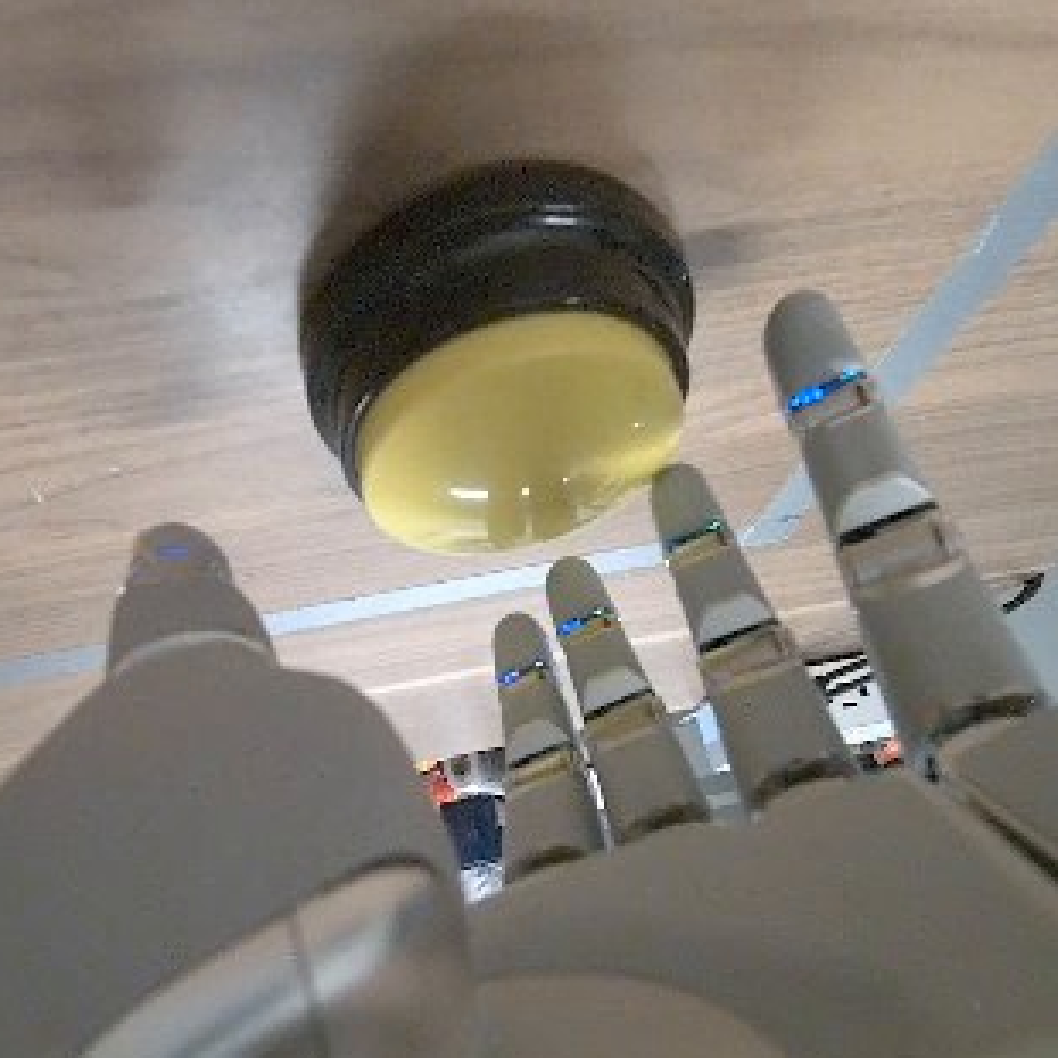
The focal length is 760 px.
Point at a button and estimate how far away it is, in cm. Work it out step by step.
Position in the image: (503, 366)
Edge pixels: (332, 450), (683, 258)
Span in pixels = √((683 - 332)² + (450 - 258)²) = 400 px
Physical span ≈ 7.8 cm
Depth = focal length · physical span / span in pixels = 760 · 7.8 / 400 = 14.8 cm
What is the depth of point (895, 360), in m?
0.214
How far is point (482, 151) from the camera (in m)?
0.132
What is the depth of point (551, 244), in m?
0.137
